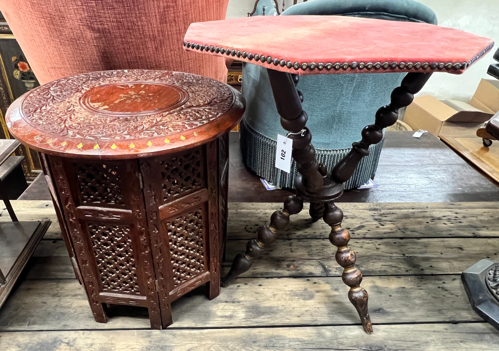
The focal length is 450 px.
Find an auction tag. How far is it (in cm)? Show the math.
Pixel: (284, 153)
Endpoints: (283, 135), (284, 171)
Apparent span = sqrt((284 - 283)**2 + (171 - 135)**2) = 36 px
True span ~ 7.5 cm
Depth = focal length * true span / apparent span = 450 * 7.5 / 36 = 93.8 cm
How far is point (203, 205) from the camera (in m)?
0.964
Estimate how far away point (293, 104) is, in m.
0.808
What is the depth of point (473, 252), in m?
1.280
